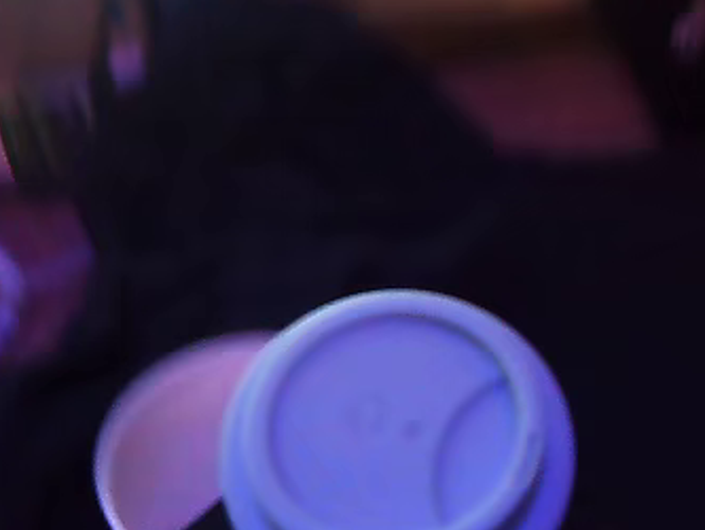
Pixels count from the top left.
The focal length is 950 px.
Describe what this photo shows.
A round, bluish-purple object with a raised rim and a curved line on its face, like a cup lid, is near the bottom of the view. A pinkish rounded shape sits partly behind it on the left. The rest is mostly a dark area, with blurry pink, purple and orange patches toward the edges.
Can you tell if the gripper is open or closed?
No, its state can't be told because no gripper jaws can be clearly made out in the photo.
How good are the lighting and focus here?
The photo is dim and blurry, with a purple tint.
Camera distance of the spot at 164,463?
26.0 cm
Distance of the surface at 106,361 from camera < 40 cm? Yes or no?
yes
